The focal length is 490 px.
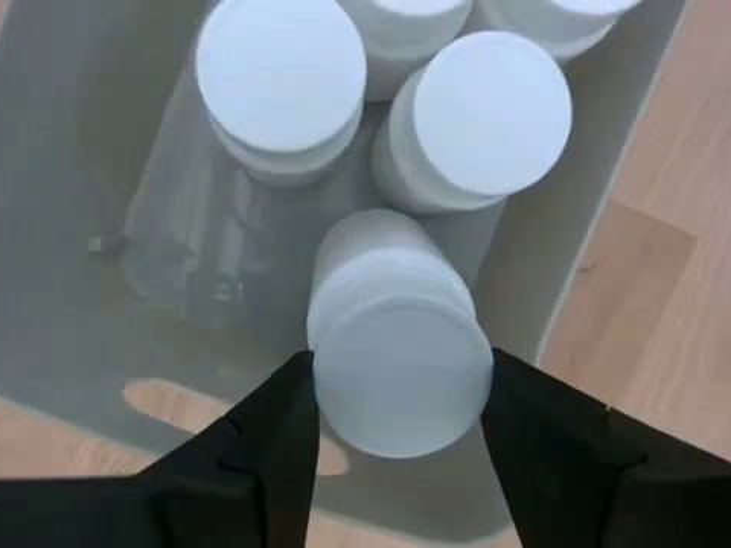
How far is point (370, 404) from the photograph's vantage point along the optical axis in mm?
98

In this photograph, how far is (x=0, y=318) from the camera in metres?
0.10

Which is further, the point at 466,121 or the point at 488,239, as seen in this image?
the point at 488,239

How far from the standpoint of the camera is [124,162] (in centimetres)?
15.2

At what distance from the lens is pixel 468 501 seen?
11.6cm

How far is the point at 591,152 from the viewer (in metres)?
0.14

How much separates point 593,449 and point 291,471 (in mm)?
43

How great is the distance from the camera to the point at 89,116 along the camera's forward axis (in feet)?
0.41

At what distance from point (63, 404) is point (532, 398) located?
0.324 ft

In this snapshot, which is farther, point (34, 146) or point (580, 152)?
point (580, 152)

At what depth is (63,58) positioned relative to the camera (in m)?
0.11

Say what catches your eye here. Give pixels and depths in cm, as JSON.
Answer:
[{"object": "bottle", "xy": [401, 349], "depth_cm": 9.7}, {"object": "translucent smooth plastic basket", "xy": [25, 229], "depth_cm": 11.3}]

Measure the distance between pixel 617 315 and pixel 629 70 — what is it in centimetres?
9.5

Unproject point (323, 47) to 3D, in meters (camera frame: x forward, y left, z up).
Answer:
(0.100, 0.009, 0.046)

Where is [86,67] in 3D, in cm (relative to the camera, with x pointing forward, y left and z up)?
(11.7, 6.8, 5.0)

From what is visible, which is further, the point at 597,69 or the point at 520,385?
the point at 597,69

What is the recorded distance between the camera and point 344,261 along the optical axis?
121 mm
